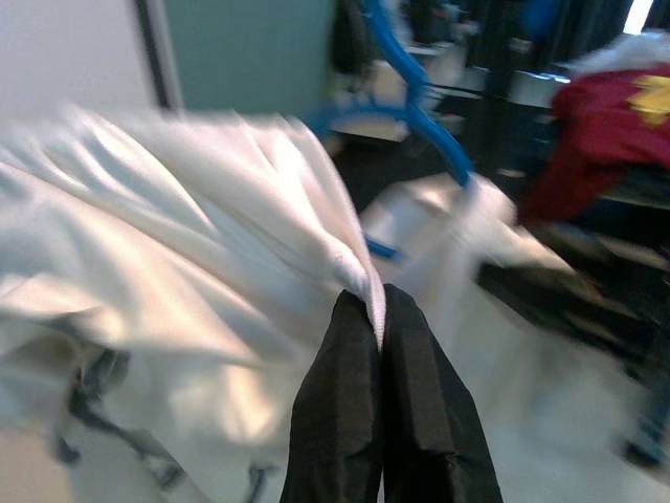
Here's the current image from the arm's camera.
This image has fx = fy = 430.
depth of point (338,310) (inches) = 3.3
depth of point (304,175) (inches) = 4.8
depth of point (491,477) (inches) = 2.4
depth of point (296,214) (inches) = 4.4
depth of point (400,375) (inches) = 2.7
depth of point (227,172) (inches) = 4.7
